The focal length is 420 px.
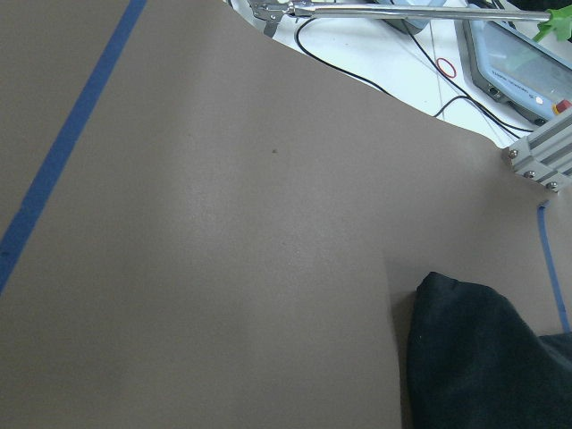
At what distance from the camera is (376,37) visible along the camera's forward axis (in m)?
0.639

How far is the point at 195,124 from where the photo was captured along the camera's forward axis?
0.274m

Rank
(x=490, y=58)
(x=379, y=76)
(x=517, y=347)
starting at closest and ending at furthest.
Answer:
1. (x=517, y=347)
2. (x=379, y=76)
3. (x=490, y=58)

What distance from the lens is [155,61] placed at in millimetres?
282

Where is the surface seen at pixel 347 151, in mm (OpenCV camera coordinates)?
(48, -52, 328)

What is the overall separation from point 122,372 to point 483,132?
631 millimetres

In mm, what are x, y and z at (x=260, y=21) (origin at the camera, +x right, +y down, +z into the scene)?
(-32, -244, 520)

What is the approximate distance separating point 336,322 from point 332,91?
198 mm

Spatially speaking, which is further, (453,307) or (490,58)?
(490,58)

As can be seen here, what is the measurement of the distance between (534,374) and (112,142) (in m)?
0.312

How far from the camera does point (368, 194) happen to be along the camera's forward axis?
31.6 centimetres

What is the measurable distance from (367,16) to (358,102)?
29.5cm

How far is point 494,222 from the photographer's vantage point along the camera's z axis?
37.1 cm

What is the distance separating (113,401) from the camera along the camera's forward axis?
185mm

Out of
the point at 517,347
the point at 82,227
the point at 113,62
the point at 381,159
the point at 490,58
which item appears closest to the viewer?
the point at 82,227

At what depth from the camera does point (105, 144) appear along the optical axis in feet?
0.784

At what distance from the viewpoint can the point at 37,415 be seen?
6.73 inches

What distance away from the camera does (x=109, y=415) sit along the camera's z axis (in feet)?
0.596

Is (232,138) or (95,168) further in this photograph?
(232,138)

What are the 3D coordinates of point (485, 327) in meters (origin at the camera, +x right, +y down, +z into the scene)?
(0.143, 0.080, 0.298)

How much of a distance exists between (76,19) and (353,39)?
1.413ft

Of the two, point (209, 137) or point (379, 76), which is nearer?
point (209, 137)

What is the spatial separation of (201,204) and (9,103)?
11.6 cm
